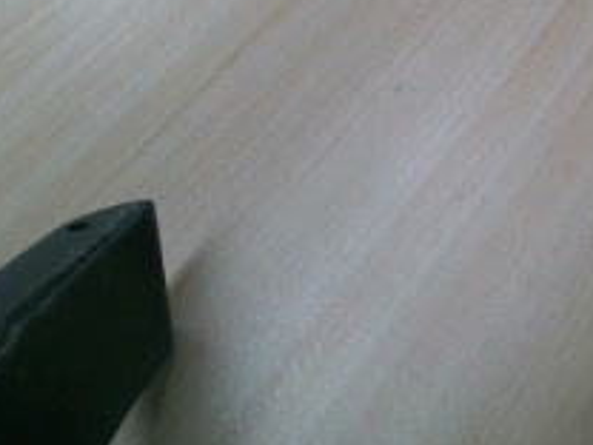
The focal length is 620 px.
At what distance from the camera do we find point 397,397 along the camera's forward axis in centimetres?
9.4

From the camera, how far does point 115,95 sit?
0.124m

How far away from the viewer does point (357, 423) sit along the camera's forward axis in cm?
9.3

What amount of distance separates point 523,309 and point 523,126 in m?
0.035

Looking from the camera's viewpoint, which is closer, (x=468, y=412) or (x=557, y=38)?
(x=468, y=412)

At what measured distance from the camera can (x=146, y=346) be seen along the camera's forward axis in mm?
88

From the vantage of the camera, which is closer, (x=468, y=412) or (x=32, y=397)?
(x=32, y=397)

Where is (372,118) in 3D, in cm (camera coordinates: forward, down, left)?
(11.4, -1.9, -1.4)

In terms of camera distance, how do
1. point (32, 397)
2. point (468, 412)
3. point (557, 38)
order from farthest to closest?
point (557, 38) > point (468, 412) > point (32, 397)

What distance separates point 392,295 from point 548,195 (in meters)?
0.033

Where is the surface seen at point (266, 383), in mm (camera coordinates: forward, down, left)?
(98, 24, 4)

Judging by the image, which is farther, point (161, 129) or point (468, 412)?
point (161, 129)

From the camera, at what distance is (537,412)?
89 millimetres

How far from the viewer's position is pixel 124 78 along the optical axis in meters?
0.126

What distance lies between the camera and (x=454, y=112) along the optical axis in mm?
112

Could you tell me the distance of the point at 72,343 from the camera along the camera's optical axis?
0.240ft

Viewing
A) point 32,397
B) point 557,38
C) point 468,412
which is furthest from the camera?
point 557,38

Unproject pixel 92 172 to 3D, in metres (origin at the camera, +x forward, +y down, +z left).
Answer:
(0.118, -0.009, 0.036)

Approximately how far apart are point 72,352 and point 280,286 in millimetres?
38

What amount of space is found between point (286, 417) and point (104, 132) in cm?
6.2

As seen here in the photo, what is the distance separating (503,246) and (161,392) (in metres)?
0.058

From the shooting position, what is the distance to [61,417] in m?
0.072
